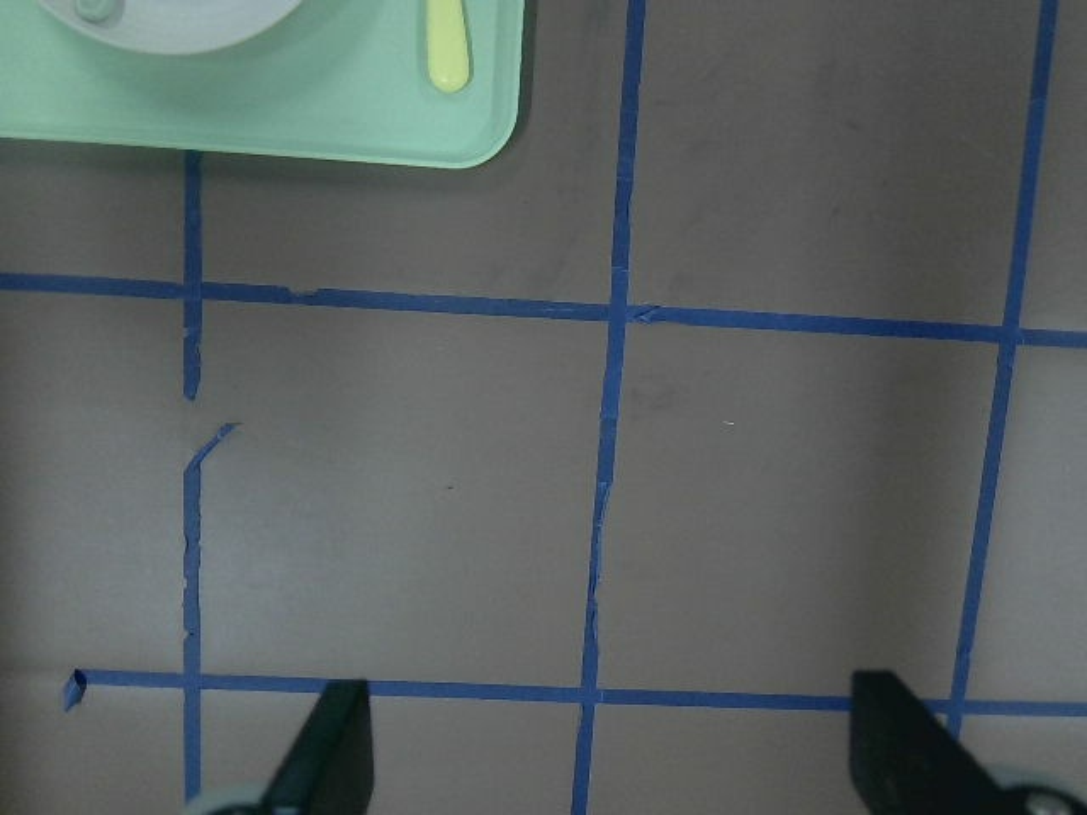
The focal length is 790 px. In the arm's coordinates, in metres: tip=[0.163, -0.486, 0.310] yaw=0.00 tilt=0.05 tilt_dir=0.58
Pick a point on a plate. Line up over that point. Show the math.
Plate: at (148, 26)
Where the gripper would land: (548, 469)
Error right in the image ≈ -0.214 m
Error up in the image ≈ 0.250 m
Image right, in the arm's axes = (cos(yaw), sin(yaw)) = (cos(0.00), sin(0.00)) = (1.000, 0.000)
Image up, in the arm's axes = (-sin(yaw), cos(yaw)) = (0.000, 1.000)
Move = error right * image right + error up * image up = -0.214 * (1.000, 0.000) + 0.250 * (0.000, 1.000) = (-0.214, 0.250) m
New position = tip + move = (0.163, -0.486) + (-0.214, 0.250) = (-0.051, -0.236) m
Distance to move = sqrt((-0.214)^2 + 0.250^2) = 0.329 m
Lined up before moving (within 0.02 m)? 0.329 >= 0.02, so no
